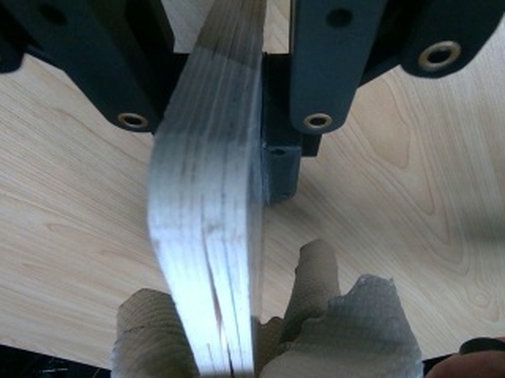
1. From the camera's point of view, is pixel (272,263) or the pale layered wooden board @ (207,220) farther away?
pixel (272,263)
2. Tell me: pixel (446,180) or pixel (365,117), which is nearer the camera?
pixel (365,117)
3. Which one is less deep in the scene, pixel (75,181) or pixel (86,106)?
pixel (86,106)
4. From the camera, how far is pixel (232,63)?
0.065 meters
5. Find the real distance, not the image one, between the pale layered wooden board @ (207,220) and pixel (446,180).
0.210 meters
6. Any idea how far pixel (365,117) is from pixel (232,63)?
0.131 meters
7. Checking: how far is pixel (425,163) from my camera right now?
0.201 meters
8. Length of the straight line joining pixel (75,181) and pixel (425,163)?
0.213 meters
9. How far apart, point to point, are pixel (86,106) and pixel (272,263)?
0.182 meters
